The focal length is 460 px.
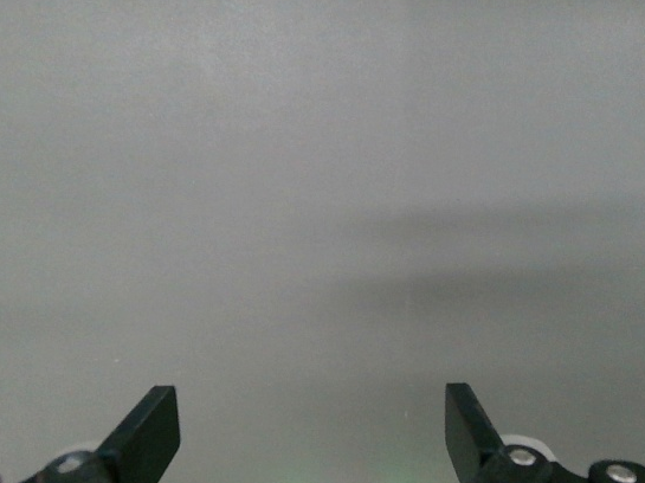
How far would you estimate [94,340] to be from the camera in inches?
23.96

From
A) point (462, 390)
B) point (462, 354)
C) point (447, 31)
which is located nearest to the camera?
point (462, 390)

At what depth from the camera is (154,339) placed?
1.981ft

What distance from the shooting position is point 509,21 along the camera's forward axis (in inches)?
18.77

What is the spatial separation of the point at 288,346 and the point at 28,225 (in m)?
0.350

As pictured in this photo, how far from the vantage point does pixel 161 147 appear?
0.534 meters

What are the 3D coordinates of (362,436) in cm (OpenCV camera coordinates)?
(5.6, 26.9, 63.0)

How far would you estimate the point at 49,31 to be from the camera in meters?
0.506

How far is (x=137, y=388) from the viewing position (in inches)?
24.66

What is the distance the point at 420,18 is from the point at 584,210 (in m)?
0.291

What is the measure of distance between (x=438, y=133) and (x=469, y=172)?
5.8cm

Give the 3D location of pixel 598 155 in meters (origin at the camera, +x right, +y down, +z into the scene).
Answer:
(0.317, -0.099, 0.510)

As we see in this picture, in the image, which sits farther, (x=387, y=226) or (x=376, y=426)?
(x=376, y=426)

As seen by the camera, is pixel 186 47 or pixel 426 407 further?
pixel 426 407

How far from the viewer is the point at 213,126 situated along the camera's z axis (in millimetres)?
525

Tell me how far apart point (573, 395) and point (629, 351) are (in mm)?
92

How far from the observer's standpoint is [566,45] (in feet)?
1.575

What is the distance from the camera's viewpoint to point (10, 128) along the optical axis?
0.537m

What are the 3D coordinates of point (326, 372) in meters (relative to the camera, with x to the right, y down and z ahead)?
(0.005, 0.172, 0.605)

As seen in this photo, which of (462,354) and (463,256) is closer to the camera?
(463,256)

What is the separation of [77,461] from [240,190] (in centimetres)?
45.2

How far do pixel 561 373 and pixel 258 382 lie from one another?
0.401m

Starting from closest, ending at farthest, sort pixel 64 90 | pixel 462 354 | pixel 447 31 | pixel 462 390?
1. pixel 462 390
2. pixel 447 31
3. pixel 64 90
4. pixel 462 354
